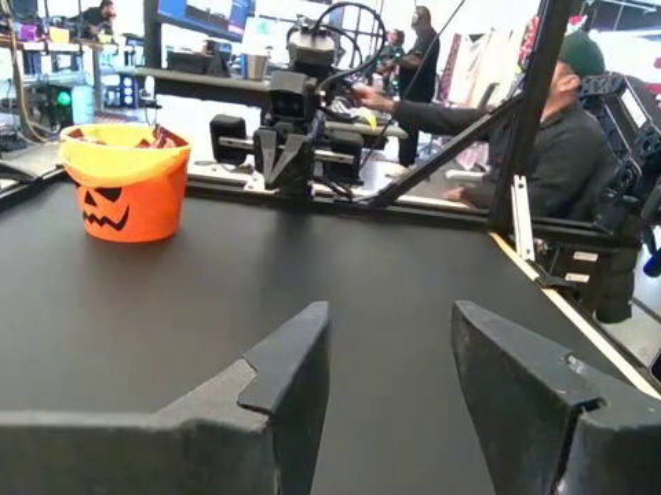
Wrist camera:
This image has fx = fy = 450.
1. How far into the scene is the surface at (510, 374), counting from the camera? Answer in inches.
2.9 inches.
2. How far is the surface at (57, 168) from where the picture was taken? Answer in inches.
28.5 inches.
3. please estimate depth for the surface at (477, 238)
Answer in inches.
28.5 inches.
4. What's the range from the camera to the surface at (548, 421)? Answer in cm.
6.3 centimetres.
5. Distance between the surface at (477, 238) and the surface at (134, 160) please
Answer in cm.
51.6 centimetres.
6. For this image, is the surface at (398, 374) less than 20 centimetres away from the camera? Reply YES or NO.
NO.
